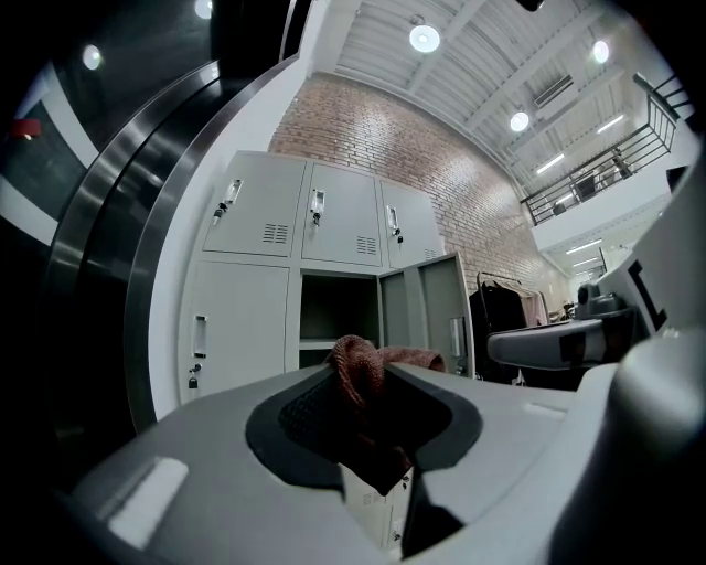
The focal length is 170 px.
Q: I want to know how far the spot at pixel (291, 194) is from the camera.
A: about 50.8 centimetres
Q: Depth estimate for the cloth at (360, 366), please.
A: about 10.0 centimetres
Q: What's the depth of the spot at pixel (235, 302) in this frame?
A: about 37.5 centimetres
Q: Length of the straight line joining the cloth at (360, 366) and the spot at pixel (217, 216)?
A: about 56.2 centimetres
